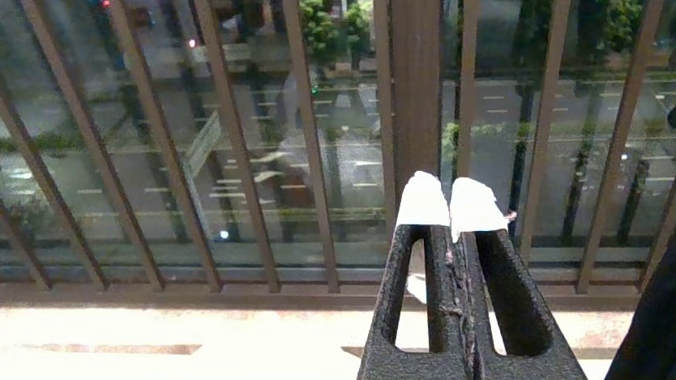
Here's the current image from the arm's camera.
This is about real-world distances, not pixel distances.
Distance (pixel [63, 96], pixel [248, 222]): 370 mm
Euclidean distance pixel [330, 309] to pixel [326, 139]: 407 mm
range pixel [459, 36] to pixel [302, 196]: 416 mm
